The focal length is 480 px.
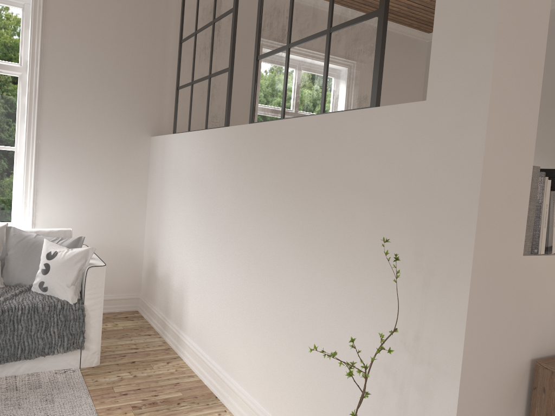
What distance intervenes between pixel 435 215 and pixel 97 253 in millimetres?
3290

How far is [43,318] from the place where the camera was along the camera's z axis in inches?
110

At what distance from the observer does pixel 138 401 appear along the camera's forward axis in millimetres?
2591

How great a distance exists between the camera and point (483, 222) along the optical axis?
1.34m

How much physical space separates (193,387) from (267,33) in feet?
6.81

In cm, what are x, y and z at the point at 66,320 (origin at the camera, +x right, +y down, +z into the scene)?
(-125, 67, 286)

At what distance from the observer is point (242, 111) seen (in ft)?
15.1

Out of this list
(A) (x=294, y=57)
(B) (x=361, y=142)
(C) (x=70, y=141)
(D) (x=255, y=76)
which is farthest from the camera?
(C) (x=70, y=141)

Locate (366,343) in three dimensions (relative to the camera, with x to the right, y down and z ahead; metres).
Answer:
(0.31, 0.48, 1.70)

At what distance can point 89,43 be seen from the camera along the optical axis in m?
3.87

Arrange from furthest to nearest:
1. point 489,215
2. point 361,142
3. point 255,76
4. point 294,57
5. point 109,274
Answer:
point 109,274, point 255,76, point 294,57, point 361,142, point 489,215

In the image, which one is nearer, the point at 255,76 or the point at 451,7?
the point at 451,7

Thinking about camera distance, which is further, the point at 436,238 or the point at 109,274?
the point at 109,274

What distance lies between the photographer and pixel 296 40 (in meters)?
2.41

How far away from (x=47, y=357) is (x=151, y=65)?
8.14 feet

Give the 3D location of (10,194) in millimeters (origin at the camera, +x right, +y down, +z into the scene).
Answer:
(-2152, -107, 3866)

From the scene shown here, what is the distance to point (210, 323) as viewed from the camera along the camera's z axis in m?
2.91

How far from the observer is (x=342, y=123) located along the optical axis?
73.4 inches

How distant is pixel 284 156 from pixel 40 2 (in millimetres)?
2691

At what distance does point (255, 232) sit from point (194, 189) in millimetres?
930

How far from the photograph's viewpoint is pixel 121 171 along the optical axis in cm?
408

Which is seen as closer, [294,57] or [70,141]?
[294,57]

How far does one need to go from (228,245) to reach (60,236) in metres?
1.43
